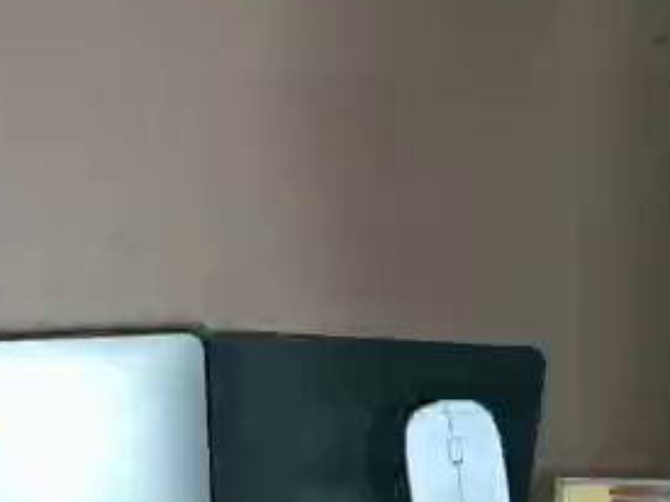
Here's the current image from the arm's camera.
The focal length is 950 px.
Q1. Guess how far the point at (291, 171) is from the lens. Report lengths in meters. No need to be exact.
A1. 0.56 meters

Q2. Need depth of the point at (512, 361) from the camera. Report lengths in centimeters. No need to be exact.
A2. 59 centimeters

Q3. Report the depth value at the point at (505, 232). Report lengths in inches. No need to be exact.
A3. 23 inches

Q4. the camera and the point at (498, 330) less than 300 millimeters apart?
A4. nope

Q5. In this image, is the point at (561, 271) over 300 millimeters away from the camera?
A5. yep

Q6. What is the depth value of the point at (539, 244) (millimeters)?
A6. 586 millimeters

